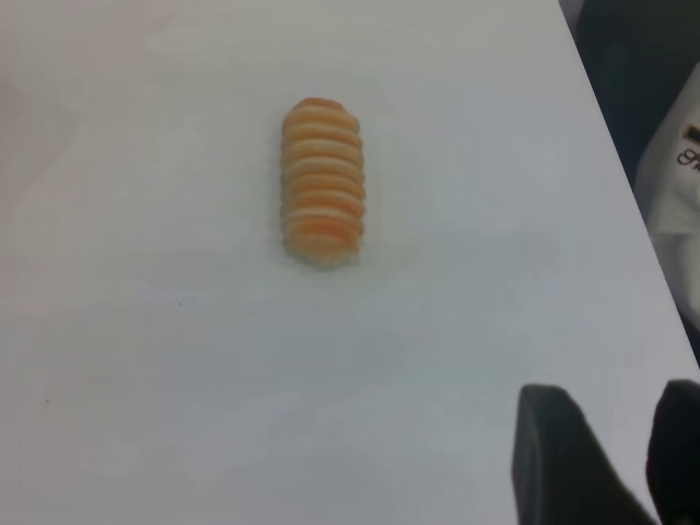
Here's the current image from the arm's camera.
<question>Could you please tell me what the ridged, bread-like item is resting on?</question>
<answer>The ridged, bread-like item is resting on a smooth white surface.</answer>
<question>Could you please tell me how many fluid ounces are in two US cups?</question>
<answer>16 US fluid ounces</answer>
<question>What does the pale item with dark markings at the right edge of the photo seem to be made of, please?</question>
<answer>Fabric or soft plastic</answer>
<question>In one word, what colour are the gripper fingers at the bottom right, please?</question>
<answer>Black</answer>
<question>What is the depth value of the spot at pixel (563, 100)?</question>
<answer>Maybe 58.9 cm.</answer>
